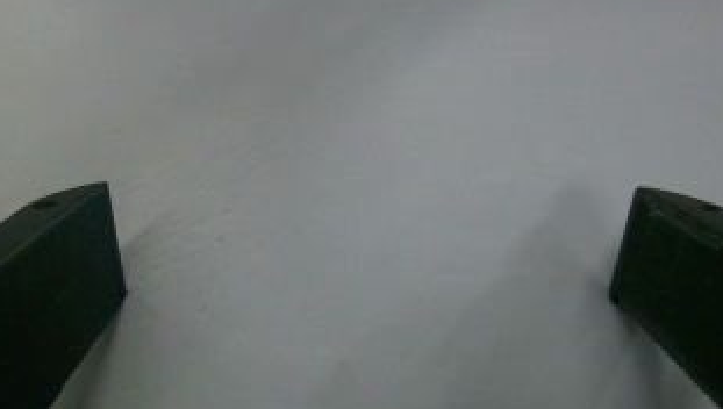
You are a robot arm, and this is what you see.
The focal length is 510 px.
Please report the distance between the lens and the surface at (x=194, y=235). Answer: 9.8 centimetres.
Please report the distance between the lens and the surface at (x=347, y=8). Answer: 12.7 centimetres.
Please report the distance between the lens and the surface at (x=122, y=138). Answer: 10.6 centimetres.
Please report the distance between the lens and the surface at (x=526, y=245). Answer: 10.3 centimetres.
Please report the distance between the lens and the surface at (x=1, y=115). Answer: 10.6 centimetres.
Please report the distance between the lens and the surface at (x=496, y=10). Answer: 13.1 centimetres.
